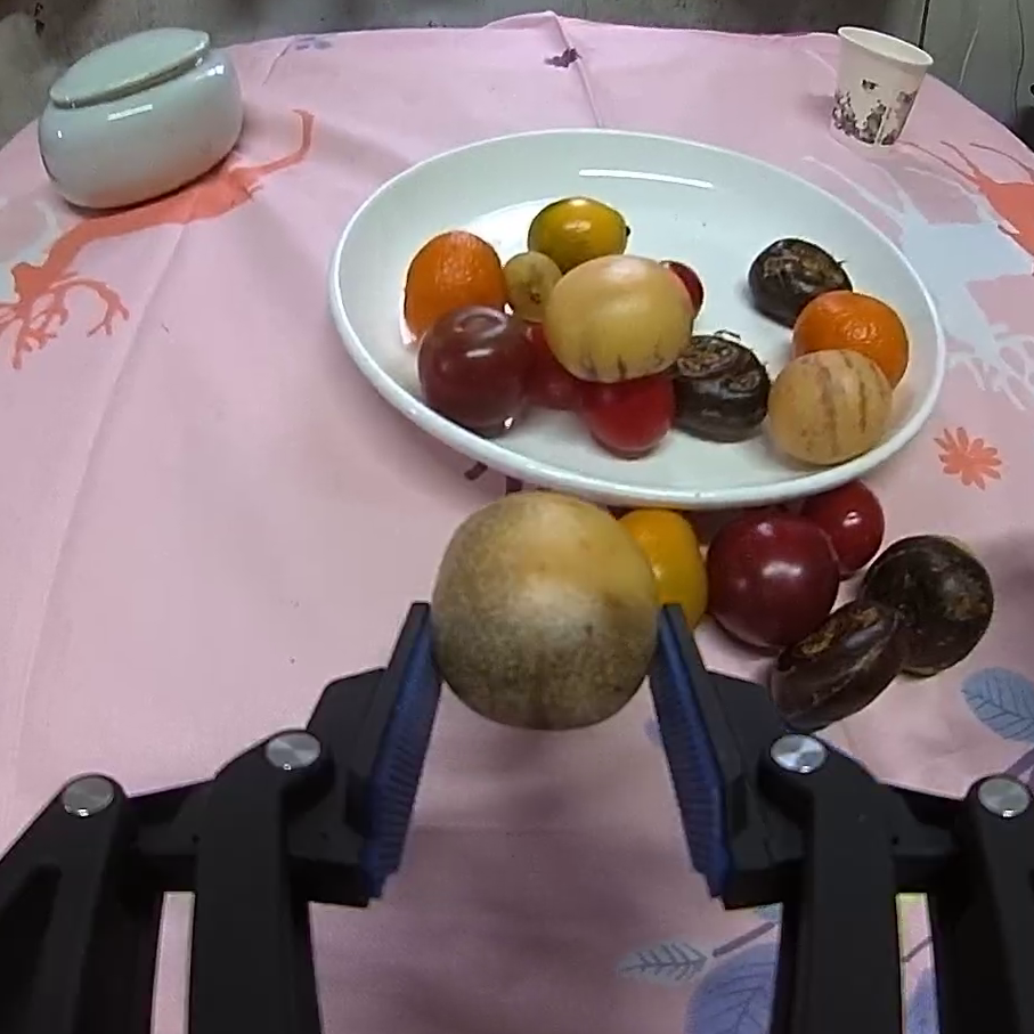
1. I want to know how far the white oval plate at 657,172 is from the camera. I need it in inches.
It's roughly 14.1in from the lens.
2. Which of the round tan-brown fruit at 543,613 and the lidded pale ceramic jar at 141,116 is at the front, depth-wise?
The round tan-brown fruit.
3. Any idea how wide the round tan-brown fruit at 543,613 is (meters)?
The round tan-brown fruit at 543,613: about 0.036m.
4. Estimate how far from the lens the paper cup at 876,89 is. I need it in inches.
Approximately 15.9in.
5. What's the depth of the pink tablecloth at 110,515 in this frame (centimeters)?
21.2cm.
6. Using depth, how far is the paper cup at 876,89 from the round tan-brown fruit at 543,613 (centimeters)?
approx 46.8cm
